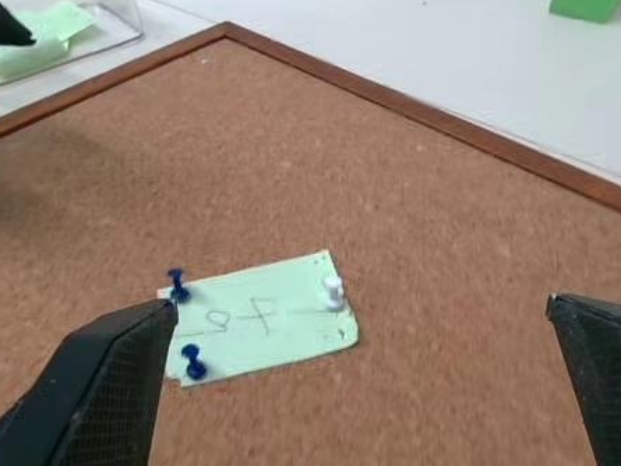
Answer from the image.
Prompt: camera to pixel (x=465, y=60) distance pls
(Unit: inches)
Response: It's about 16 in away.

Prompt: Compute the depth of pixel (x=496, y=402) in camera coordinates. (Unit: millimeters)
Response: It's roughly 194 mm from the lens.

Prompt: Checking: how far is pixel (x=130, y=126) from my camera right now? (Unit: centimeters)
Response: Roughly 33 cm.

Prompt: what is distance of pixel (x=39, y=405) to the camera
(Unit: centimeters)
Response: Roughly 6 cm.

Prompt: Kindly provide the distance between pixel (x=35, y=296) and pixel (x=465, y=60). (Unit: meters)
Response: It's about 0.32 m.

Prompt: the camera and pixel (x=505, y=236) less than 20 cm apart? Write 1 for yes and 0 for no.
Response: 0

